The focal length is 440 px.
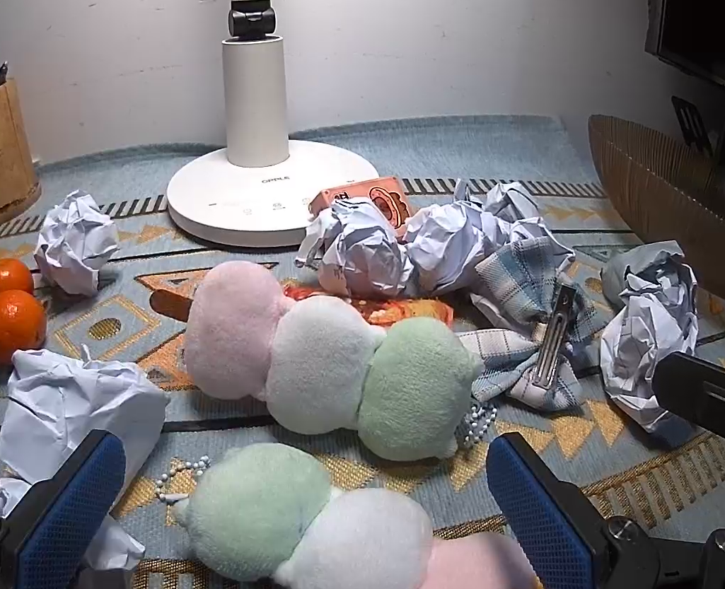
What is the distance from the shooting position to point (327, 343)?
153mm

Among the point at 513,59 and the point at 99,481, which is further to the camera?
the point at 513,59

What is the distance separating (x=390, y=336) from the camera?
157mm

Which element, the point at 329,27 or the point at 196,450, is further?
the point at 329,27

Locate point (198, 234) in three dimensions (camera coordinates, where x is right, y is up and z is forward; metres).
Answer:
(-0.103, 0.039, 0.260)

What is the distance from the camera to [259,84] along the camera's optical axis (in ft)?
0.92

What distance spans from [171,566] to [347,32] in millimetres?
402

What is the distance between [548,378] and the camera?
7.10 inches

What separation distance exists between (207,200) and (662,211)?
30.8cm

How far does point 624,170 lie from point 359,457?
0.854 ft

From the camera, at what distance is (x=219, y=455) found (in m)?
0.15

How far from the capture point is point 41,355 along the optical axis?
11.2cm

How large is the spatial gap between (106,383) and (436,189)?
0.29 metres

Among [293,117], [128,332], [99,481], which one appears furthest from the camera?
[293,117]

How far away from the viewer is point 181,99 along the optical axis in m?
0.34

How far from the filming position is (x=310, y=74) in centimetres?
35.8

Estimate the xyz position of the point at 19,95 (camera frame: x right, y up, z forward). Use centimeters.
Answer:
(-32.0, 19.9, 28.8)

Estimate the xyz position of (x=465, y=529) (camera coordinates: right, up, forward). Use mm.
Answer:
(40, -84, 139)

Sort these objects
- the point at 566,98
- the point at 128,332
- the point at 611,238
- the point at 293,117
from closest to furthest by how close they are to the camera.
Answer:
1. the point at 128,332
2. the point at 611,238
3. the point at 293,117
4. the point at 566,98

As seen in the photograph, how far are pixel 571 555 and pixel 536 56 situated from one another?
1.509 ft

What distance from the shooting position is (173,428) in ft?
0.53

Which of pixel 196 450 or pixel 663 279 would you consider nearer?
pixel 196 450
